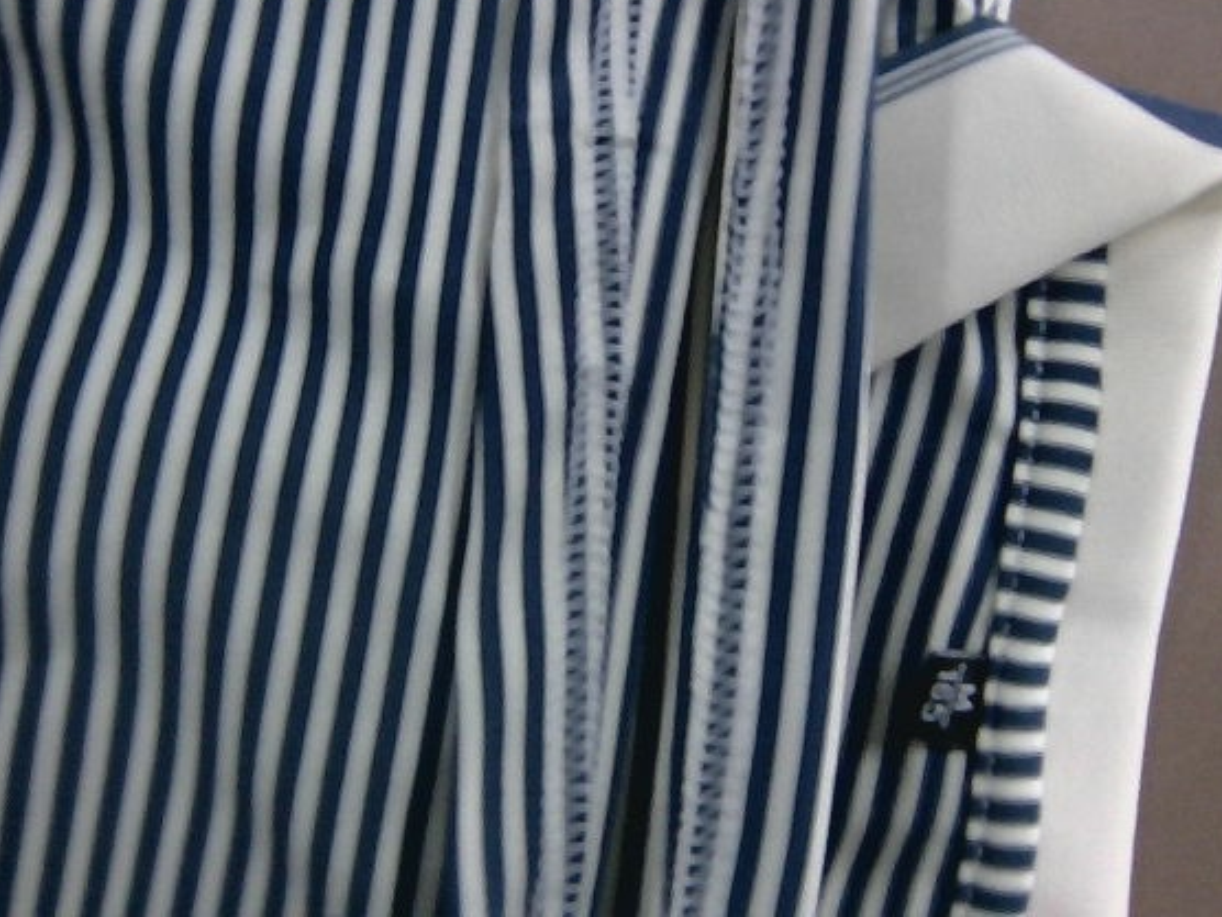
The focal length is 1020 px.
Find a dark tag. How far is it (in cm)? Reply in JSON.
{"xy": [939, 709], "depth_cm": 15.3}
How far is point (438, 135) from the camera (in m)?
0.146
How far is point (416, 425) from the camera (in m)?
0.144
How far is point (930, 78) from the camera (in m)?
0.151
